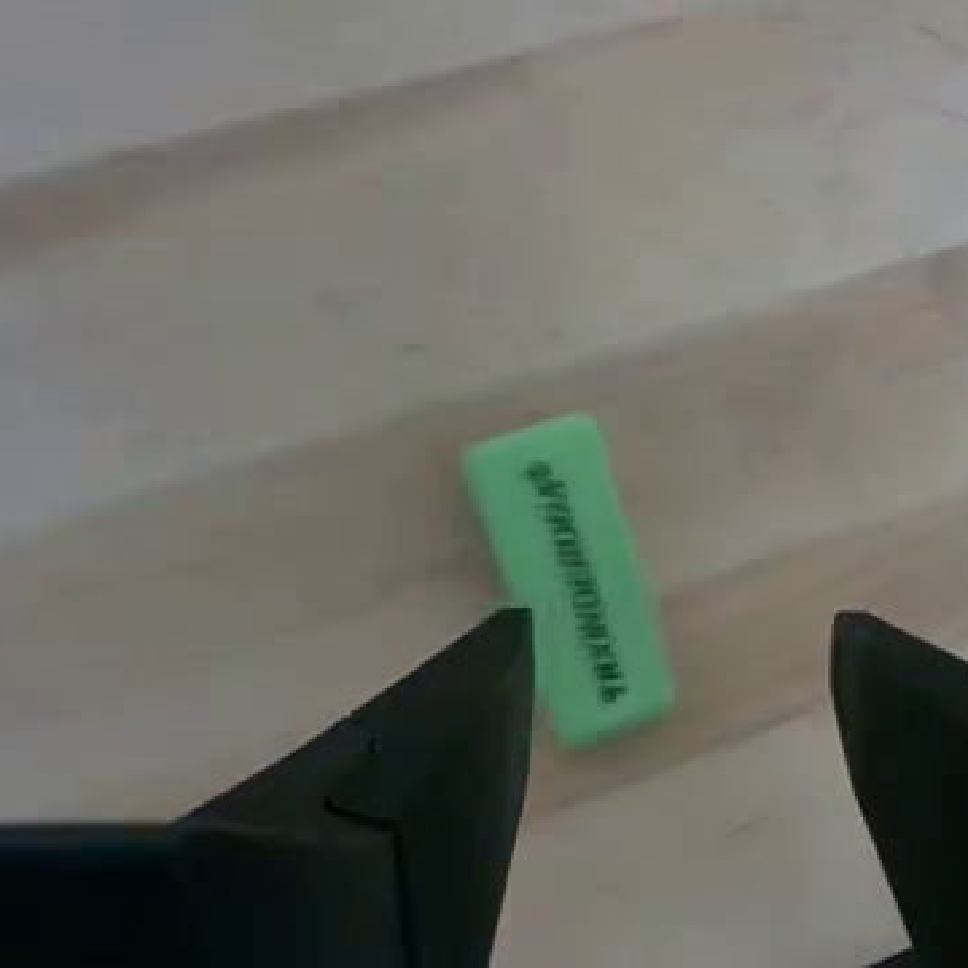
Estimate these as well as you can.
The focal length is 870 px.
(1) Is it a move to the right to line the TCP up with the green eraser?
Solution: No.
